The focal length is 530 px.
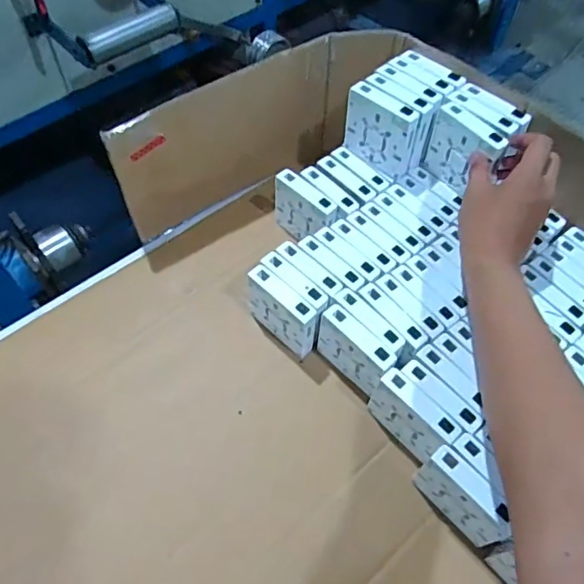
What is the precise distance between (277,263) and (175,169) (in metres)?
0.18

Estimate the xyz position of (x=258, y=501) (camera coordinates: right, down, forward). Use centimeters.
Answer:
(-3.5, 21.8, 55.0)

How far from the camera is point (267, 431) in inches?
22.99

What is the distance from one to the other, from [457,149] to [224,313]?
1.080 feet

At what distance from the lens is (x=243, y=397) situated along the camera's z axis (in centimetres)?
60.3

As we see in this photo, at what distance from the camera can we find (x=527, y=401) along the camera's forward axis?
371mm

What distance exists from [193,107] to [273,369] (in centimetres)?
31.0

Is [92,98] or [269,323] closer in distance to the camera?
[269,323]

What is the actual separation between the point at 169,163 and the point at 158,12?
0.64 metres

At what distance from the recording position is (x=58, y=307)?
631 mm

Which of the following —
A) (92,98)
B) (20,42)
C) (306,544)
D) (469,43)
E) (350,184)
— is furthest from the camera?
(469,43)

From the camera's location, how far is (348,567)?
0.50 meters

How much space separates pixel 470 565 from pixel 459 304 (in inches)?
9.76

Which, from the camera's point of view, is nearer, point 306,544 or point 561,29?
point 306,544

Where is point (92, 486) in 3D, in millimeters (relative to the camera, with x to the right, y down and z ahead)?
(-210, 204, 555)

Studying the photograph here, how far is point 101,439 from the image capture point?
0.58 m

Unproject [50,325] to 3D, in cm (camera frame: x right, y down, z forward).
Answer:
(-28.2, 3.8, 61.7)

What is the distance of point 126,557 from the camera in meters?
0.53

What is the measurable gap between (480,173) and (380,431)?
0.29 metres

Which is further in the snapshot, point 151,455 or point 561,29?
point 561,29

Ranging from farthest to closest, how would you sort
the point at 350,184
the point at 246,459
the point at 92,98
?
the point at 92,98
the point at 350,184
the point at 246,459

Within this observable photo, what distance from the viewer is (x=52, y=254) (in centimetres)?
125.7

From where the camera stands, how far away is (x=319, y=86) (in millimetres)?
685
